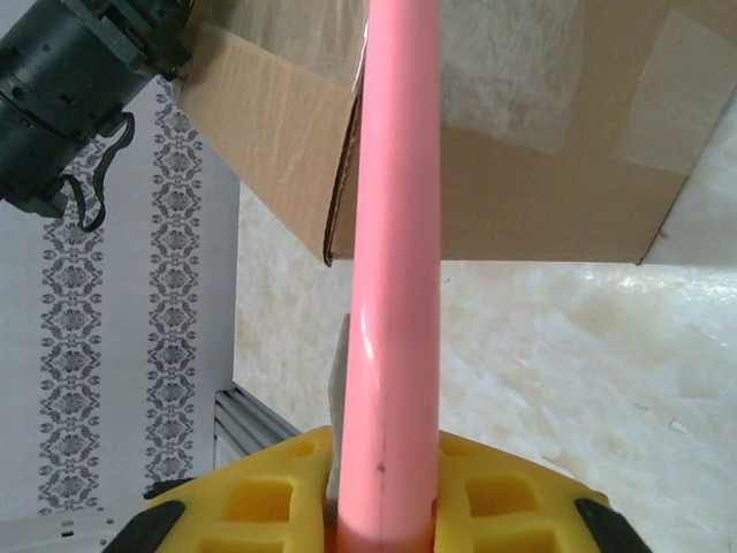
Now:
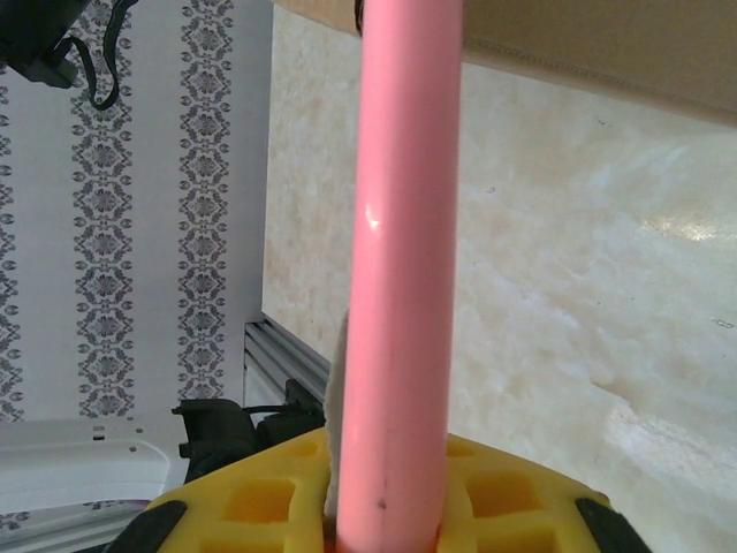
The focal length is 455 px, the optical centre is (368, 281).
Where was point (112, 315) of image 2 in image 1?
[78, 391]
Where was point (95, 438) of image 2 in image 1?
[63, 534]
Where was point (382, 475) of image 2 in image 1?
moved
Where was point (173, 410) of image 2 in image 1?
[145, 495]
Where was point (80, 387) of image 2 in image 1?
[40, 469]
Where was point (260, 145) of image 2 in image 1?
[230, 218]
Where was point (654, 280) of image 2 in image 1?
[585, 367]
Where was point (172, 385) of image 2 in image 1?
[139, 460]
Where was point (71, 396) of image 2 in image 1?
[31, 480]
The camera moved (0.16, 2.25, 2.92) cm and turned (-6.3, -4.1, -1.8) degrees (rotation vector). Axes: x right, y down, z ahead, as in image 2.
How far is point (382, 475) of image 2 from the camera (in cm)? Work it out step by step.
Same point in image 1: it moved, so can't triangulate
Depth ≈ 5.7 cm
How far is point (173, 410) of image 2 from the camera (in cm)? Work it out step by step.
Same point in image 1: (145, 495)
Lens distortion: small
With the camera's turn undone = (145, 495) rotated by (6.3, 4.1, 1.8) degrees = (187, 425)
Disparity in y = 425 - 410 = 15 px
Pixels from centre = 425 - 281 = 144 px
Depth = (focal length · move down - pixels from centre · move ahead) / disparity = (455 · 2.25 - 144 · 2.92) / 15 = (1023.75 - 420.48) / 15 = 603.27 / 15 = 40.2 cm
